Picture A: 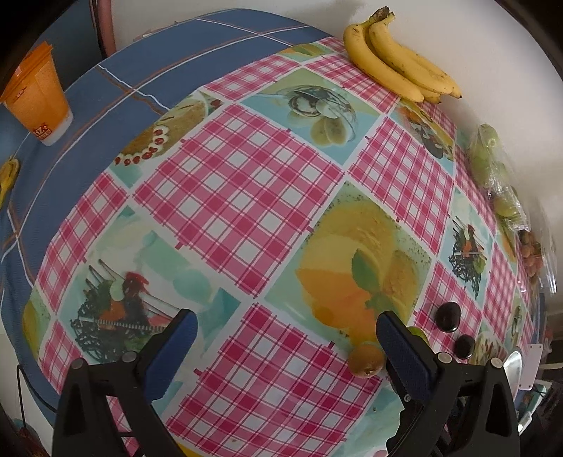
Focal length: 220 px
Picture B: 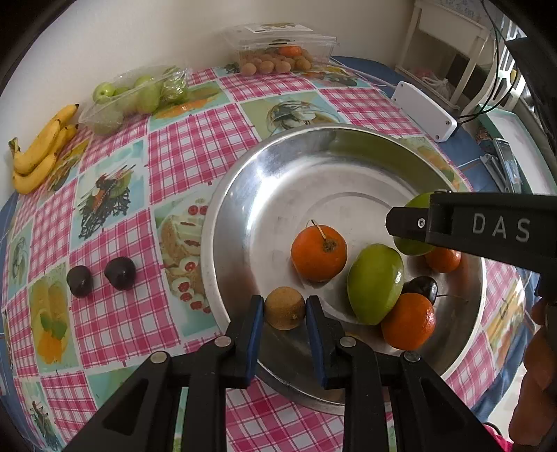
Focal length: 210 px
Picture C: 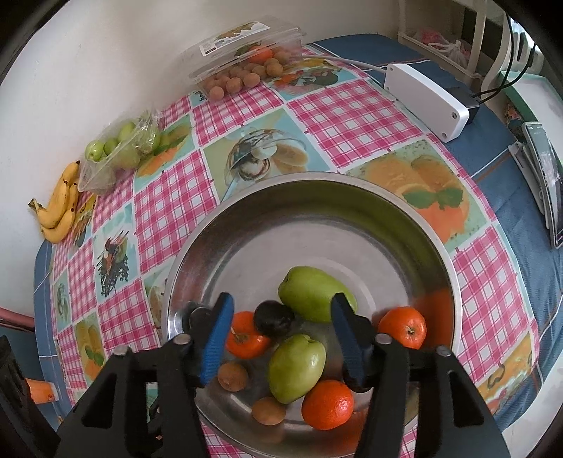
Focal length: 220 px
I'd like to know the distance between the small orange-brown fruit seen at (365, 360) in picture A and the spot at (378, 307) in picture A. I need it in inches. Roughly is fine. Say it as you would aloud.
two inches
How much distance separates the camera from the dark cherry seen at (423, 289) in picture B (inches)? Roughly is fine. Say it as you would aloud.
five inches
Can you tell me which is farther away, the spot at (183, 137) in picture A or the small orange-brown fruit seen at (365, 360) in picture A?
the spot at (183, 137) in picture A
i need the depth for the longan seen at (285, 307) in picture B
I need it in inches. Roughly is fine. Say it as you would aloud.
four inches
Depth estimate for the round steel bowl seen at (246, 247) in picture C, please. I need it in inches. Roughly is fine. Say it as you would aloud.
seven inches
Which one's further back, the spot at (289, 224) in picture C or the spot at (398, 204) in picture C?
the spot at (289, 224) in picture C
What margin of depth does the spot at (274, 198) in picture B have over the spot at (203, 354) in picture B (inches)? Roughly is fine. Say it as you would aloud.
four inches
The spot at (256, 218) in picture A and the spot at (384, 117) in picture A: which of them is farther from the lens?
the spot at (384, 117) in picture A
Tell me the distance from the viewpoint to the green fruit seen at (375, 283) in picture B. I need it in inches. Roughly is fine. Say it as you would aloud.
five inches
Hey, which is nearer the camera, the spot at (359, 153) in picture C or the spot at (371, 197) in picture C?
the spot at (371, 197) in picture C
